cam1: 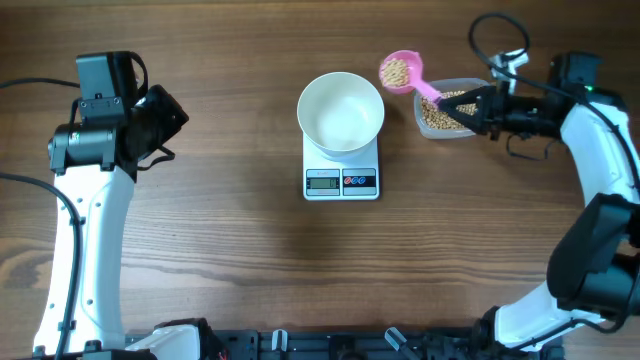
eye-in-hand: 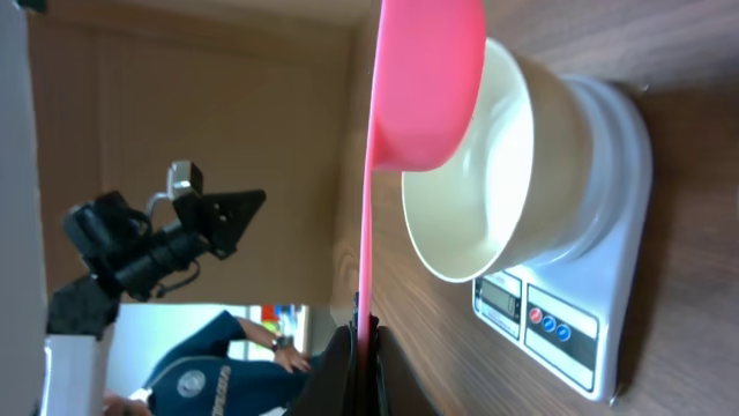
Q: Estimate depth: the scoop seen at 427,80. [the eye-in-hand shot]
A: 11.6 centimetres
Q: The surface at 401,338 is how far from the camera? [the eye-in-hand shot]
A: 59.4 centimetres
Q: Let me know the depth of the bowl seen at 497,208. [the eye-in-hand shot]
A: 31.4 centimetres
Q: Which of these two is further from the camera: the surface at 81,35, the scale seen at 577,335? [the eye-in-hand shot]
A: the surface at 81,35
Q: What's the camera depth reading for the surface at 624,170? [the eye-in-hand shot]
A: 22.2 centimetres
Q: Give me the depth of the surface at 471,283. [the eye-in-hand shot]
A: 41.3 centimetres
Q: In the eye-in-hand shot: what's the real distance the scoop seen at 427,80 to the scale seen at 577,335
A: 22.7 centimetres
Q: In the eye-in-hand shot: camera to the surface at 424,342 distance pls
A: 51.8 centimetres
